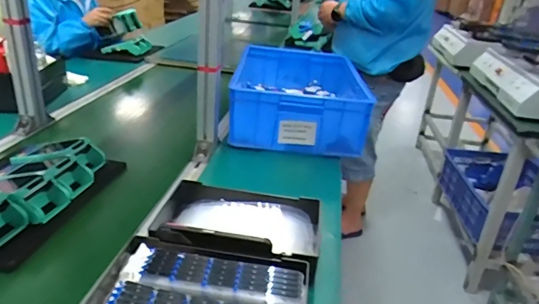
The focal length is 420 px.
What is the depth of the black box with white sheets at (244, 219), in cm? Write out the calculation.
Edges: (160, 212), (316, 236)
Real size ≈ 25.6 cm
Size in the image = √((316 - 160)² + (236 - 212)²) = 158 px
Depth = focal length · real size / size in the image = 420 · 25.6 / 158 = 68.1 cm
